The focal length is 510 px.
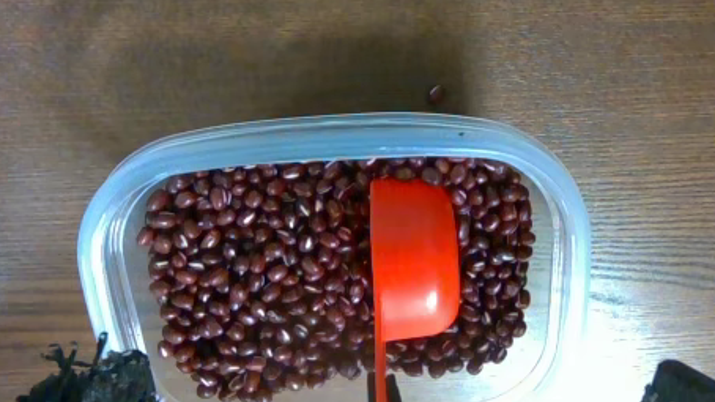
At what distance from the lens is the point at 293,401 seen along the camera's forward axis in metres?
0.200

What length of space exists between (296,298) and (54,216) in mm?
126

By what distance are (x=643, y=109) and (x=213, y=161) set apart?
0.591ft

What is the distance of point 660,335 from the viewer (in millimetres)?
250

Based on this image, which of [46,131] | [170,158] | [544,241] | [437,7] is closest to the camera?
[170,158]

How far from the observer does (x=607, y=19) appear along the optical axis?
0.202m

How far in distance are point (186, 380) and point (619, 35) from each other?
0.220 m

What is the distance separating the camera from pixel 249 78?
0.713ft

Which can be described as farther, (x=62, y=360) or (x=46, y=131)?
(x=62, y=360)

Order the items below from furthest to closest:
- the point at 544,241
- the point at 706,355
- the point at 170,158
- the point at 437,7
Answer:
the point at 706,355 > the point at 437,7 > the point at 544,241 > the point at 170,158

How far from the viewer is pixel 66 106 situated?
0.738ft

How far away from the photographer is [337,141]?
0.497 ft

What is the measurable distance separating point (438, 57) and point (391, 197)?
72 millimetres

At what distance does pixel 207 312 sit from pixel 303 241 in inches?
1.69

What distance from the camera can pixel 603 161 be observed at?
0.222 m

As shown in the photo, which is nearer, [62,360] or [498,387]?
[498,387]

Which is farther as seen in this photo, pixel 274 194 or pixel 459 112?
pixel 459 112

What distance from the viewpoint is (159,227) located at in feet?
0.587

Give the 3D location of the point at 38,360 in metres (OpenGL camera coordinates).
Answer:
(-0.156, -0.078, -0.267)

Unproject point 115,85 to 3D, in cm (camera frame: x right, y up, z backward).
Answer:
(-10.0, 4.8, -22.1)

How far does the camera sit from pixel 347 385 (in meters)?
0.205

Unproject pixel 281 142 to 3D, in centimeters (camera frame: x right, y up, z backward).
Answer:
(-2.2, 1.7, -15.3)

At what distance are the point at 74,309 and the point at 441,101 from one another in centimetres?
19.9
